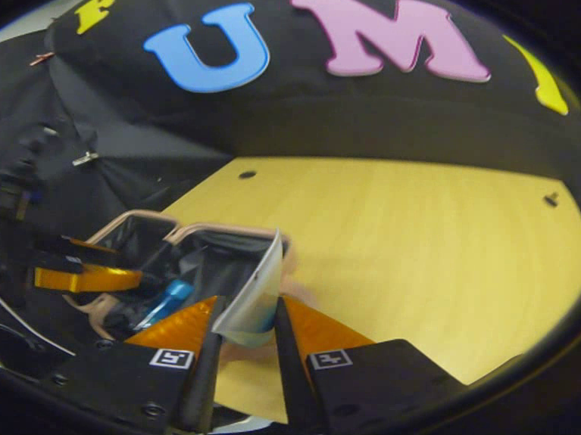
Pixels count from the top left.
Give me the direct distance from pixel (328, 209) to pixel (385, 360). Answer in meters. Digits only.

0.435

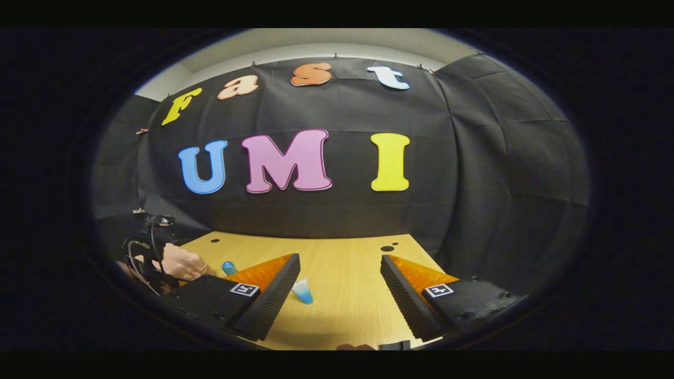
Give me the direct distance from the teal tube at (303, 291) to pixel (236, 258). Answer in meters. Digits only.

0.448

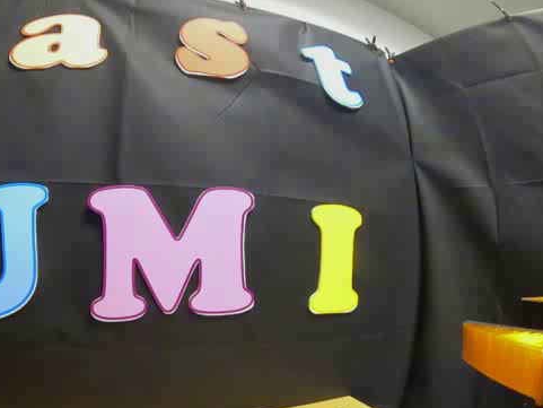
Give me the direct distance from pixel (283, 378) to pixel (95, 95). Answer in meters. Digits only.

0.899

